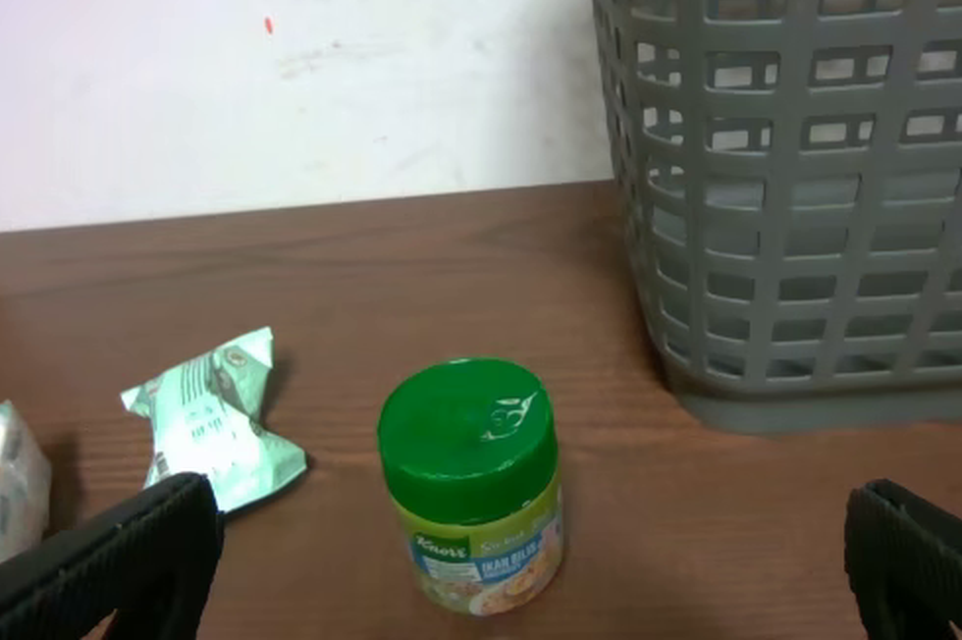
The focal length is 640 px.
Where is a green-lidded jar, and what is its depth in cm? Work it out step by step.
Pixel: (466, 434)
Opposite edges: (395, 501), (557, 472)
Size in pixels = sqrt((557 - 395)**2 + (501 - 472)**2) = 165 px
Physical size ~ 5.9 cm
Distance from the camera = focal length * physical size / size in pixels = 640 * 5.9 / 165 = 22.9 cm
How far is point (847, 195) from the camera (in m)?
0.241
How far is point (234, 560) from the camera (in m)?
0.285
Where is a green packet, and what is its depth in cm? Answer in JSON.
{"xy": [201, 401], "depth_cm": 30.8}
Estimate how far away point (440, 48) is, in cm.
55.5
